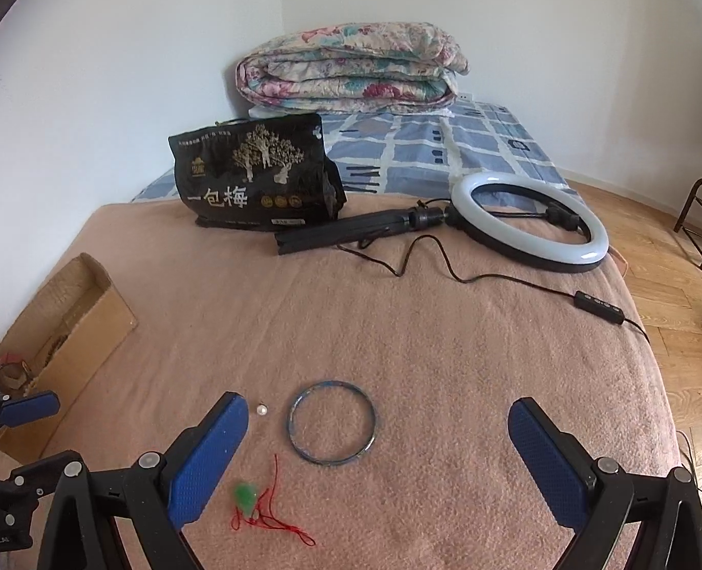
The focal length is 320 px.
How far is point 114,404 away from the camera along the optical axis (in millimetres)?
234

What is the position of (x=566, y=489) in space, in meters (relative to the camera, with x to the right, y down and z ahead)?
(0.056, 0.054, 0.055)

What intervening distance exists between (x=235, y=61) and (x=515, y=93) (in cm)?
117.7

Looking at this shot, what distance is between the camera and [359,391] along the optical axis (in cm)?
24.0

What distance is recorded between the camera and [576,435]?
185 mm

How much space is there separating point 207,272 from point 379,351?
23.8 centimetres

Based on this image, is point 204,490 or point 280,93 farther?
point 280,93

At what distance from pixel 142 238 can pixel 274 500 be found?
18.18 inches

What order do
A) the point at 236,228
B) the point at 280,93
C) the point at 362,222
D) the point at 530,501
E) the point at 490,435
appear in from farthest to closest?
the point at 280,93 → the point at 236,228 → the point at 362,222 → the point at 490,435 → the point at 530,501

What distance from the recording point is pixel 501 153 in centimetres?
65.9

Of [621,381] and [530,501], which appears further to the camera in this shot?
[621,381]

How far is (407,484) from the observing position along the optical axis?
0.183 meters

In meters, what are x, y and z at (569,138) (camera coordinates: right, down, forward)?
(1.037, -0.739, 1.135)

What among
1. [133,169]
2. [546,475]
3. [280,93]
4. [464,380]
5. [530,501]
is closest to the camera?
[546,475]

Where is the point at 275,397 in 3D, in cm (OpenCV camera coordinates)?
(-6.3, 9.1, 24.2)

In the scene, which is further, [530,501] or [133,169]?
[133,169]

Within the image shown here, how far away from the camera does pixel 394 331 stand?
284 mm

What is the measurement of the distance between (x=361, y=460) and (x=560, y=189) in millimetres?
629

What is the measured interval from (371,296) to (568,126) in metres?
1.495

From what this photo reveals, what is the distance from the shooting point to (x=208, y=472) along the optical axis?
76 mm

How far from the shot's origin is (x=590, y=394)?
8.24 inches

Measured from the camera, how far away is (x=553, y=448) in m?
0.067

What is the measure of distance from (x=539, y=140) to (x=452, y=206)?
1.265m
